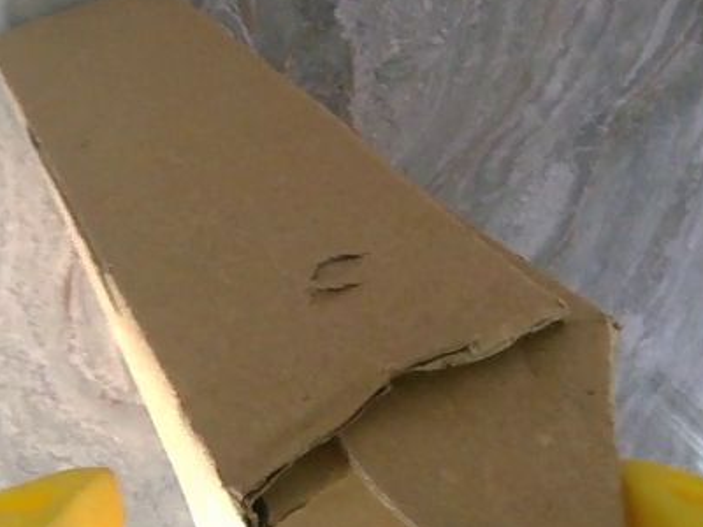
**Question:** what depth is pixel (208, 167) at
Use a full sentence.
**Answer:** The distance from the camera to pixel (208, 167) comes out to 12.4 cm.

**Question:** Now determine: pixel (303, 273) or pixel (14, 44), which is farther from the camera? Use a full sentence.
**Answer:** Between pixel (303, 273) and pixel (14, 44), the more distant from the lens is pixel (14, 44).

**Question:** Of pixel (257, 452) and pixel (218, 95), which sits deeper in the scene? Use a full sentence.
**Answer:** Of pixel (257, 452) and pixel (218, 95), the more distant from the viewpoint is pixel (218, 95).

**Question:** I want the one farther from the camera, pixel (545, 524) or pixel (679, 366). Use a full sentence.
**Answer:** Out of pixel (545, 524) and pixel (679, 366), the one further from the camera is pixel (679, 366).

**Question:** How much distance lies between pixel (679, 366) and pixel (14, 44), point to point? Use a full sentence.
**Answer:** Pixel (679, 366) and pixel (14, 44) sit about 55.4 cm from each other.

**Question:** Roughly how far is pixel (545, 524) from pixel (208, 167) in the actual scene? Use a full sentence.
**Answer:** The distance separating pixel (545, 524) and pixel (208, 167) is roughly 8.1 cm.

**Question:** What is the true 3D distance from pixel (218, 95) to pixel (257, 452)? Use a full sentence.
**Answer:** Going straight from pixel (218, 95) to pixel (257, 452) covers 8.4 cm.

